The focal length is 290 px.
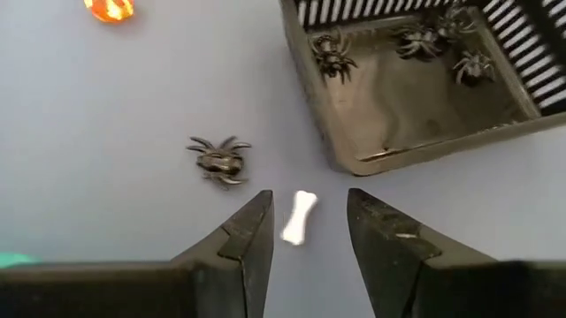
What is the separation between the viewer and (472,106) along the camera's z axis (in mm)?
165

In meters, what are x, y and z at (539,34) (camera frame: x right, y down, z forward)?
(0.142, -0.068, 0.158)

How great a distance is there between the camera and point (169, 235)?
13.2 cm

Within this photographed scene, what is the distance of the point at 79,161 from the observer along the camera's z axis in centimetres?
13.9

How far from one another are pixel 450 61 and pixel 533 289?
0.174m

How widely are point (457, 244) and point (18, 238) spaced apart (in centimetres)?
16.8

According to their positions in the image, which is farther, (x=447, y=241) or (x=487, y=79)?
(x=487, y=79)

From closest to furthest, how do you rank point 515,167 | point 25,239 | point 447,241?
point 447,241 < point 25,239 < point 515,167

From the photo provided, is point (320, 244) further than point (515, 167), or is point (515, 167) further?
point (515, 167)

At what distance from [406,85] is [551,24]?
0.255 ft

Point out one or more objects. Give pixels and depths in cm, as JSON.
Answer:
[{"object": "dark spider", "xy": [219, 157], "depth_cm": 14.3}, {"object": "white bone", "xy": [299, 216], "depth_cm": 13.7}]

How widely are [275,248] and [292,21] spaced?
0.318ft

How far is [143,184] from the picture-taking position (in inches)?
5.45

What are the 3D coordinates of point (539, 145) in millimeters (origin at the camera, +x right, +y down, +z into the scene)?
(147, -8, 163)

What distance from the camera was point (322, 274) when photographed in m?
0.132

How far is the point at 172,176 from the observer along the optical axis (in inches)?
5.54

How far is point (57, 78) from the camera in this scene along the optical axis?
153mm

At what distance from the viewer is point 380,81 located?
0.546ft
